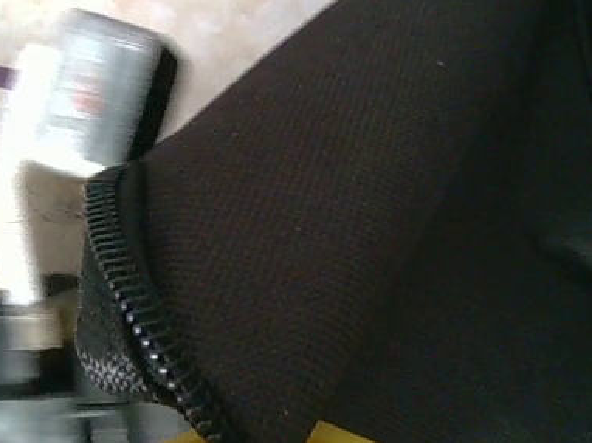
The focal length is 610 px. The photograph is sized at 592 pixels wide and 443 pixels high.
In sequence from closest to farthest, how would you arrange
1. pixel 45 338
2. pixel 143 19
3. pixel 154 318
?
pixel 154 318, pixel 45 338, pixel 143 19

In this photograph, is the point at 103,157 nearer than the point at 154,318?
No

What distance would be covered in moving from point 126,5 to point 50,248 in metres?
0.316

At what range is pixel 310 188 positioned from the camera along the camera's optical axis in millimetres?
95

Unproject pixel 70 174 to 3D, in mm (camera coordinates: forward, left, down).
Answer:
(153, 58, -12)

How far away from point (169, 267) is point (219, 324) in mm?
10

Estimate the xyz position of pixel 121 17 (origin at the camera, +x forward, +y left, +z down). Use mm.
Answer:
(424, 124, -145)

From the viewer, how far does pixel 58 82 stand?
152mm

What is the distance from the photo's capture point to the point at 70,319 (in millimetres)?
150

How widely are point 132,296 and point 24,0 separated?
47.2cm

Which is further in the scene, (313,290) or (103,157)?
(103,157)

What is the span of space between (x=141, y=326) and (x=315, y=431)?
28 mm

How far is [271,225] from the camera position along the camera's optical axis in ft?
0.293

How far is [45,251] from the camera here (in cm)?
15.6

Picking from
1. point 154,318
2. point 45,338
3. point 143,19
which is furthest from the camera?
point 143,19

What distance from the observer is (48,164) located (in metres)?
0.152

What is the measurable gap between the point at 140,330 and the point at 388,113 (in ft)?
0.190

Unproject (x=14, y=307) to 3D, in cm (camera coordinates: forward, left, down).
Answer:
(14.9, 7.0, 2.2)

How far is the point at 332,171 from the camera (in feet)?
0.319

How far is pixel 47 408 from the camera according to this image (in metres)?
0.143

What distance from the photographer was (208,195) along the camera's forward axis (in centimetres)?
9.0
